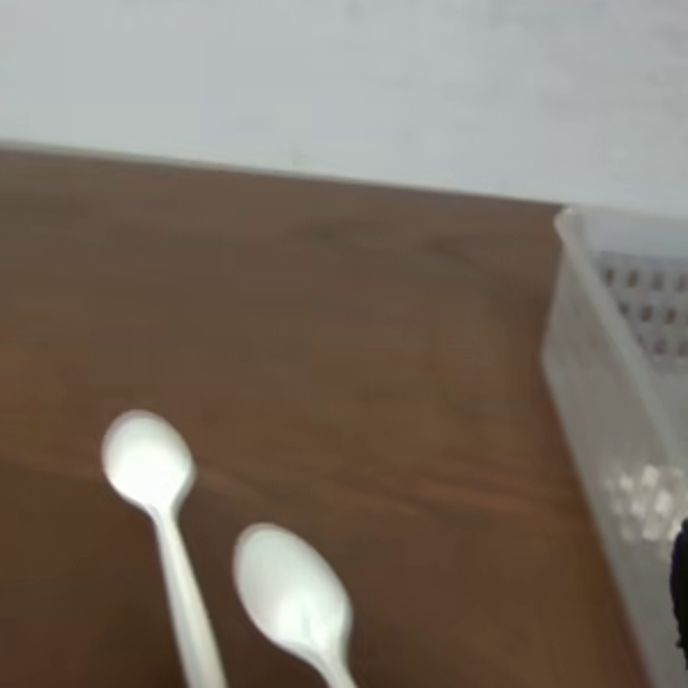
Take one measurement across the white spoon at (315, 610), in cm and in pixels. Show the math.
Actual span ≈ 3.2 cm
Edge pixels: (281, 646), (341, 585)
Apparent span = √((341 − 281)² + (646 − 585)²) = 86 px
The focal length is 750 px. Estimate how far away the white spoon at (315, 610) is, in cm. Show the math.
Depth = focal length × actual span ÷ apparent span = 750 × 3.2 ÷ 86 = 27.9 cm
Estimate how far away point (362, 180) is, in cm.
61.5
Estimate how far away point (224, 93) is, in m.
0.583
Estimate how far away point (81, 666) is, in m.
0.250
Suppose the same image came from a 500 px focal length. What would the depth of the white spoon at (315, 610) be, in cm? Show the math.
Depth = focal length × actual span ÷ apparent span = 500 × 3.2 ÷ 86 = 18.6 cm
